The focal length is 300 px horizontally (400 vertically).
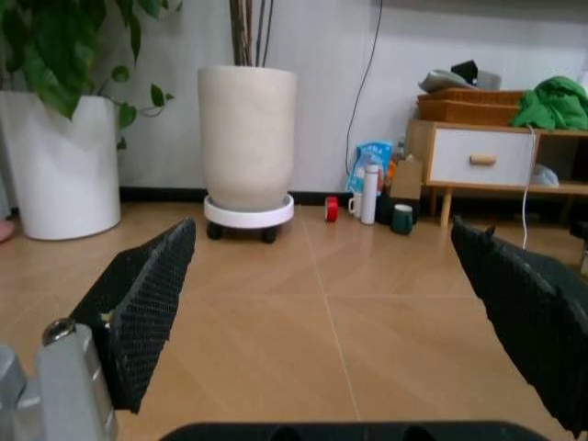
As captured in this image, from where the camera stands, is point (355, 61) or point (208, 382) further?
point (355, 61)

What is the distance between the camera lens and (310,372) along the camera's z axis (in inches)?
25.44

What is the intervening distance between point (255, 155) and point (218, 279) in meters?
0.366

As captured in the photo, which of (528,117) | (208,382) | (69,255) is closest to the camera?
(208,382)

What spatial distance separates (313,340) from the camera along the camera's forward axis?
0.735m

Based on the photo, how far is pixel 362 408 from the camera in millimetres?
576

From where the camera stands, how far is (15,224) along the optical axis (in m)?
1.264

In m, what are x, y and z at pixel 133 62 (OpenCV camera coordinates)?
(-0.799, -0.607, 1.493)

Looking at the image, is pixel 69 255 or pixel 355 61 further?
pixel 355 61

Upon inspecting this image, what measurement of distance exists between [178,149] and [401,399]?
141.5cm

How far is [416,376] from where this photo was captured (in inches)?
25.53

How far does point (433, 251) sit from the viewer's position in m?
1.228

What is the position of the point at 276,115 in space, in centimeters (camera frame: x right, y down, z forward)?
(-5.6, -29.7, 109.7)

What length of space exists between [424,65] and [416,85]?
85mm

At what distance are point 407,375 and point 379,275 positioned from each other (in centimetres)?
40.2

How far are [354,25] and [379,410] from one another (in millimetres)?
1430

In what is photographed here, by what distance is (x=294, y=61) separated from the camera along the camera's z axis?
155.4 cm

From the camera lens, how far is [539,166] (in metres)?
1.405

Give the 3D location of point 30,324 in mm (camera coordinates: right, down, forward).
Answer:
(-654, 193, 736)

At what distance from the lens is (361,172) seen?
1.547 m

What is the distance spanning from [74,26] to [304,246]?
0.973 meters

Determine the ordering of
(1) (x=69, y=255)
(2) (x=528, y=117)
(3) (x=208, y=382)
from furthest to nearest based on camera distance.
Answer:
(2) (x=528, y=117), (1) (x=69, y=255), (3) (x=208, y=382)
